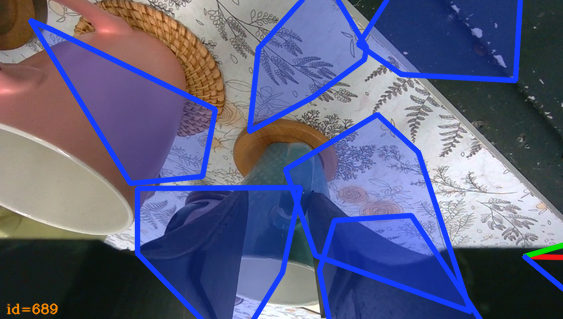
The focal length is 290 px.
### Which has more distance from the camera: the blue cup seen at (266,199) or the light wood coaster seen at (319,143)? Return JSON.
{"answer": "light wood coaster"}

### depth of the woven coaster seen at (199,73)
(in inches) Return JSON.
{"answer_in": 7.6}

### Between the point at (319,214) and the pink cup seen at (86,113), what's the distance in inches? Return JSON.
{"answer_in": 4.0}

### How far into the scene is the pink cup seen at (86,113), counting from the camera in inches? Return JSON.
{"answer_in": 4.5}

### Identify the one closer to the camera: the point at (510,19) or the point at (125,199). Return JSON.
{"answer": "point at (125,199)"}

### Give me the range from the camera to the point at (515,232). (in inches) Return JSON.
{"answer_in": 11.4}

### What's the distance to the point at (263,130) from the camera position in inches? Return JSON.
{"answer_in": 8.8}

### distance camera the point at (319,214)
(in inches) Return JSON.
{"answer_in": 4.4}

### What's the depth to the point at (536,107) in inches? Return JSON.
{"answer_in": 7.9}

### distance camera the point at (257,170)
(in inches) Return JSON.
{"answer_in": 8.2}

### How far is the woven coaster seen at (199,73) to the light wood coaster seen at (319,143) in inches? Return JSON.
{"answer_in": 4.0}

